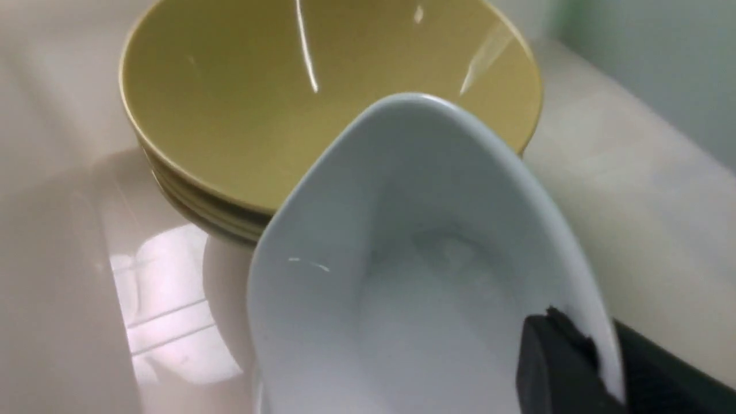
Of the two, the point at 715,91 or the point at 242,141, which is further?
the point at 715,91

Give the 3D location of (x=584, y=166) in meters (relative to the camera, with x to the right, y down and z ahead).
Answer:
(0.165, -0.040, 0.420)

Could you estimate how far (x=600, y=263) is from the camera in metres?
0.356

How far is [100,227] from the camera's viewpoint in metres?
0.359

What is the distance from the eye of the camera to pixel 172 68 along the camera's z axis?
305mm

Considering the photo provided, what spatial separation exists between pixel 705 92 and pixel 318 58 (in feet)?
0.988

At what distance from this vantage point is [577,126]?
45.4cm

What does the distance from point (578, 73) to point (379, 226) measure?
16.20 inches

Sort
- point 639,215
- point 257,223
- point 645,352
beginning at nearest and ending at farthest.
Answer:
point 645,352
point 257,223
point 639,215

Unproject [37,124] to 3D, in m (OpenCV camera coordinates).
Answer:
(-0.213, -0.057, 0.326)

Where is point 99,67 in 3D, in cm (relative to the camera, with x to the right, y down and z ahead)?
(-19.3, -10.3, 36.3)

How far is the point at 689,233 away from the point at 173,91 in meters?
0.357

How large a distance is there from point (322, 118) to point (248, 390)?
185 millimetres

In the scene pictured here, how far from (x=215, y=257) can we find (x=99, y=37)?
0.546 feet

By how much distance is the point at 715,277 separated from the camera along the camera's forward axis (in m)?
0.348

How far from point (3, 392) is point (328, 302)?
118 mm

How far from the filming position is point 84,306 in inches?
10.78

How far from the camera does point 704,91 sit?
0.411m

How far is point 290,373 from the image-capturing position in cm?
18.3

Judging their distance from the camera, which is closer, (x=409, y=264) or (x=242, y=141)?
(x=409, y=264)

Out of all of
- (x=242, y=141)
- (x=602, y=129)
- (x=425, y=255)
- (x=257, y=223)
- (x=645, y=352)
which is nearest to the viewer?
(x=645, y=352)

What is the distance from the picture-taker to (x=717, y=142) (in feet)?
1.359

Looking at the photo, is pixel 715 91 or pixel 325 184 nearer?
pixel 325 184
